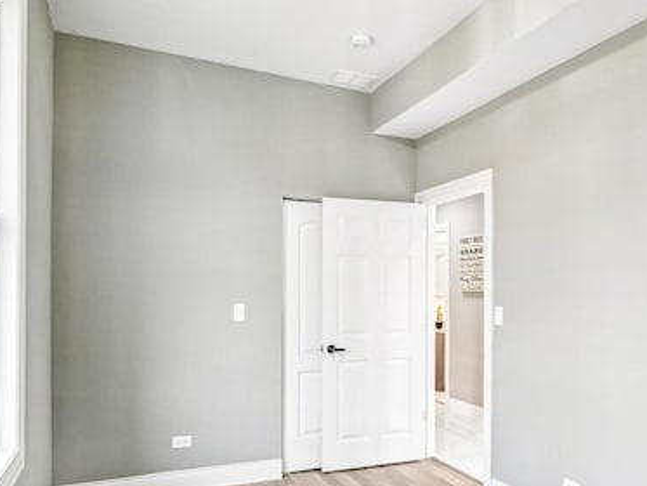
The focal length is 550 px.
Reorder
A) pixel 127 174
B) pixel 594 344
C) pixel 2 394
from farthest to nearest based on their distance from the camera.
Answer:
1. pixel 127 174
2. pixel 594 344
3. pixel 2 394

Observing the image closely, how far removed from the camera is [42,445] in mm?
3093

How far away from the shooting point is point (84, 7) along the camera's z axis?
11.2 ft

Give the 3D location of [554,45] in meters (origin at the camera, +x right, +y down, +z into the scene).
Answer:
(1.21, -1.02, 2.82)

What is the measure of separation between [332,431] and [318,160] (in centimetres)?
207

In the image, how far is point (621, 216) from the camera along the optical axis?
260cm

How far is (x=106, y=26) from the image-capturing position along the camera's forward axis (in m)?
3.66

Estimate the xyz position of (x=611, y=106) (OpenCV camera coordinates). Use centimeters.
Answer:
(147, -69, 271)

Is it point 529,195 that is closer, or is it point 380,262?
point 529,195

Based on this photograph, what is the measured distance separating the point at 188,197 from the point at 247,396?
1464mm

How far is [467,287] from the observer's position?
5917mm

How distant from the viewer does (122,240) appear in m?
3.82

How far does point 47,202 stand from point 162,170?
768 mm

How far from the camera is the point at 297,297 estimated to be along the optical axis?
4.21m

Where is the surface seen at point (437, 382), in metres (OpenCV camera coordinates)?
(1.52, 1.85, 6.99)

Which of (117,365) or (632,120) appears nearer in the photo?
(632,120)

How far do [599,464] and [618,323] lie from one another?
2.45ft

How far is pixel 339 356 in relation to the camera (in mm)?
4124

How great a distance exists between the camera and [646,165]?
2.50m

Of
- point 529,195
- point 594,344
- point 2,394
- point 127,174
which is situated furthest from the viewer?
point 127,174

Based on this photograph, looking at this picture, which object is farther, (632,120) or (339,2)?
(339,2)

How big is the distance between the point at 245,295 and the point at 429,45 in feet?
6.93

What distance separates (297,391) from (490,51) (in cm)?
269
